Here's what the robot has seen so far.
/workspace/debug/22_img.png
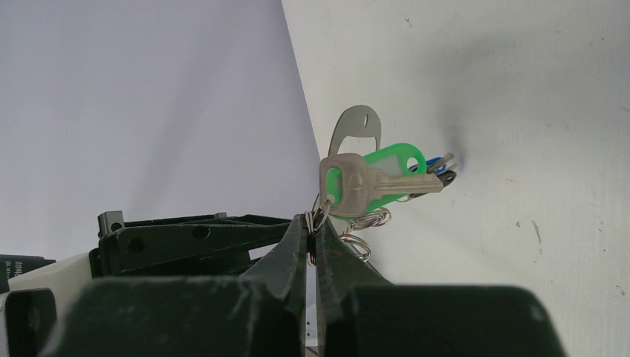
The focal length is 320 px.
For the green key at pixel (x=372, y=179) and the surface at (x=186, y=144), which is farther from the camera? surface at (x=186, y=144)
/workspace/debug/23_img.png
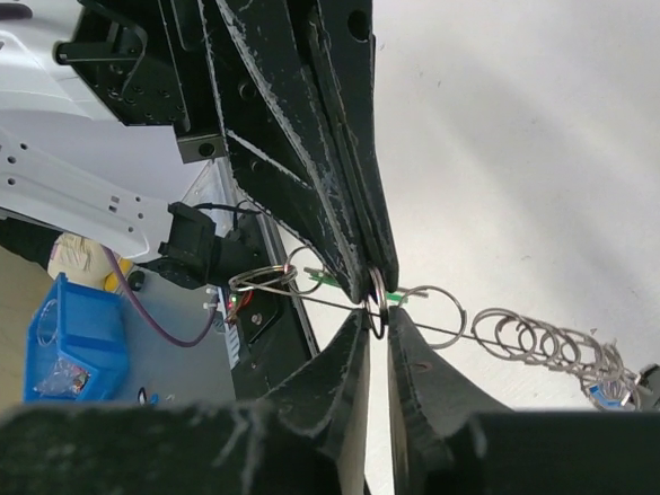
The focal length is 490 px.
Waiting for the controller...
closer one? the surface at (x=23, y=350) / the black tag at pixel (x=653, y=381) black tag at pixel (x=653, y=381)
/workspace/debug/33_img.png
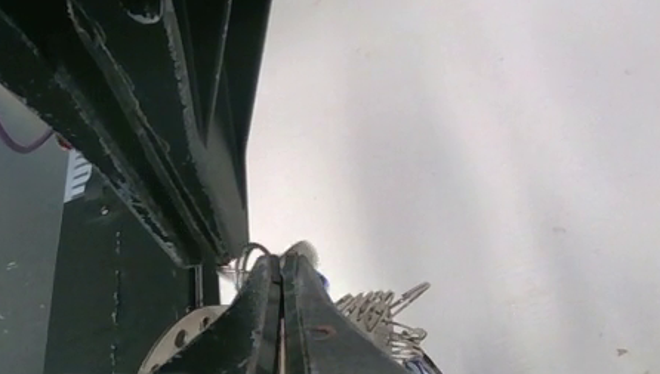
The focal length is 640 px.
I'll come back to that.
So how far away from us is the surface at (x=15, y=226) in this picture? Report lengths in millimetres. 569
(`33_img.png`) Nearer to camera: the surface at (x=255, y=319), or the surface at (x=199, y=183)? surface at (x=255, y=319)
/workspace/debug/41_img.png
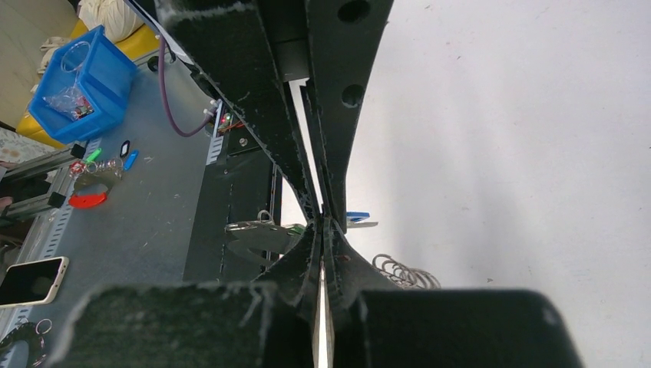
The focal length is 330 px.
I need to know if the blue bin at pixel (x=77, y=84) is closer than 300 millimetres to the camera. no
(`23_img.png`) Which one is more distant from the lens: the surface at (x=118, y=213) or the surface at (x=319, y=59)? surface at (x=118, y=213)
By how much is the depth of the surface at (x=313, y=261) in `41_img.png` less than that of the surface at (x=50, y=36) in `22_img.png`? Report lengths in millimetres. 531
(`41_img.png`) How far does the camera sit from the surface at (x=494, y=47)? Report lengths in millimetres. 443
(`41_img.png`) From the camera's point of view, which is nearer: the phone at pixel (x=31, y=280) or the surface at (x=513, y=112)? surface at (x=513, y=112)
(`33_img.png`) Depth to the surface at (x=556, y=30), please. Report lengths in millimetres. 464
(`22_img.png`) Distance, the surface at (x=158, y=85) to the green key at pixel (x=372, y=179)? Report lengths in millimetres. 696
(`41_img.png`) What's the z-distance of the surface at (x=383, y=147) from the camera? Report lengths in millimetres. 437
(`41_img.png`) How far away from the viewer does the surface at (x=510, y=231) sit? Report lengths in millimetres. 331
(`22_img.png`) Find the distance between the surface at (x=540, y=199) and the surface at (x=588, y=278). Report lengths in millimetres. 56
